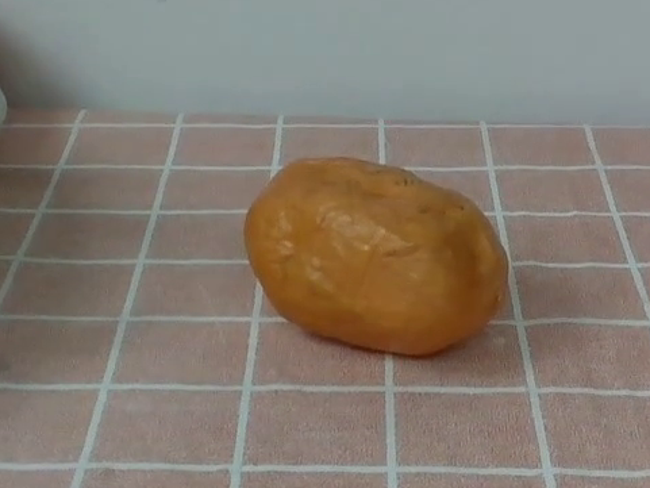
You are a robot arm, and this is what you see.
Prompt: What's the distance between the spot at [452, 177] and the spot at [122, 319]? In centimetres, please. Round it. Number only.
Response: 15

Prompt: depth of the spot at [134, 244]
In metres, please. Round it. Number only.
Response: 0.44

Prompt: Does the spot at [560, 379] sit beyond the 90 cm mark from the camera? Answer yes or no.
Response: no

